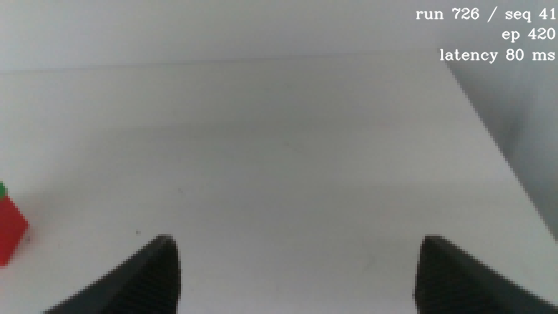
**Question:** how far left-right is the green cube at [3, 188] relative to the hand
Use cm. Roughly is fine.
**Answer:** 25 cm to the left.

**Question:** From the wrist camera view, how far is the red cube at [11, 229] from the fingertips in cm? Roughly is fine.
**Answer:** 36 cm.

